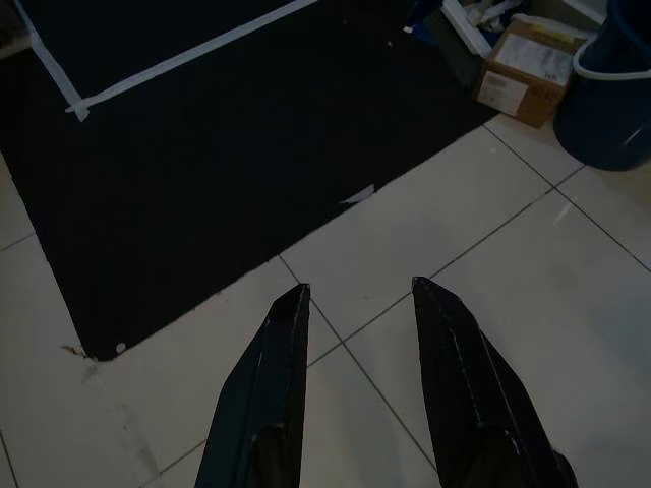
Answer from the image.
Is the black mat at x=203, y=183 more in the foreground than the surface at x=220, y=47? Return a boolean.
true

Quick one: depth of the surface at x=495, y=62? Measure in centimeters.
~86.4 cm

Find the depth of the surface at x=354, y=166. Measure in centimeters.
~87.5 cm

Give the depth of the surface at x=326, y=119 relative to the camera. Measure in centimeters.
~92.9 cm

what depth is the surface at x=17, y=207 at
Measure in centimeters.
~86.3 cm

